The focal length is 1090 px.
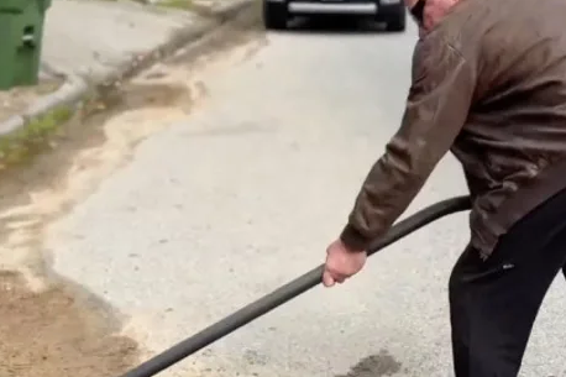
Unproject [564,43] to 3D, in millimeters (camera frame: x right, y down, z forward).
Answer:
(782, -403, 3010)

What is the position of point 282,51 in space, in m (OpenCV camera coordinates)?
(-0.01, -1.78, 14.20)

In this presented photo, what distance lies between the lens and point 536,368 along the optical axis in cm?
433

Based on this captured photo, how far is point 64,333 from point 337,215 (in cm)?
226

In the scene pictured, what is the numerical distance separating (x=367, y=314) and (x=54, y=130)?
15.0 ft

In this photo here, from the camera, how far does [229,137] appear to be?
867cm

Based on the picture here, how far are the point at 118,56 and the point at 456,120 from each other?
993 centimetres

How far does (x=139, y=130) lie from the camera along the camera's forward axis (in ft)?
29.3

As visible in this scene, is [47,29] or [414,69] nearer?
[414,69]

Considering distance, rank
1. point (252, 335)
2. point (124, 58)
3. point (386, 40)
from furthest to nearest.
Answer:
1. point (386, 40)
2. point (124, 58)
3. point (252, 335)

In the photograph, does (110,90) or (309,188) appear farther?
(110,90)

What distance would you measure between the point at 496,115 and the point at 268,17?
13.8 m

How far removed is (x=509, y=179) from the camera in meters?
3.08

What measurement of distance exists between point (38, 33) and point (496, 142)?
24.7 ft

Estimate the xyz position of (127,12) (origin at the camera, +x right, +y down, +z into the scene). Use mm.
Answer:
(-2330, -2642, 16665)

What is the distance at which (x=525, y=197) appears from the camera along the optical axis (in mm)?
3070

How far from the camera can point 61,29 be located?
1389 centimetres

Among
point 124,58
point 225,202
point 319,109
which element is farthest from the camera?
point 124,58

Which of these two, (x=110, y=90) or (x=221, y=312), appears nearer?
(x=221, y=312)

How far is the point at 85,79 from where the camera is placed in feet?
35.4

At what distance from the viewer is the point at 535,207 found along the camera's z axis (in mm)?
3074

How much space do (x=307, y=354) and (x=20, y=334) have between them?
1199mm

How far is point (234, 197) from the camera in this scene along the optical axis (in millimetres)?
6872
